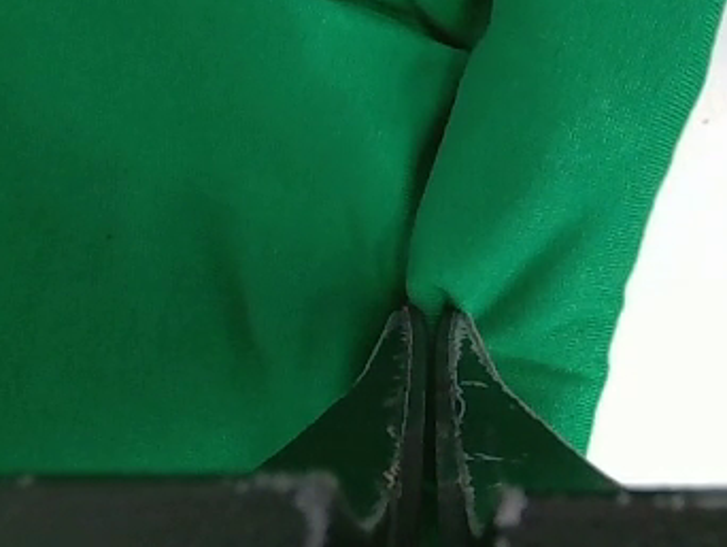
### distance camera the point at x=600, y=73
13.8 centimeters

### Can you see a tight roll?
no

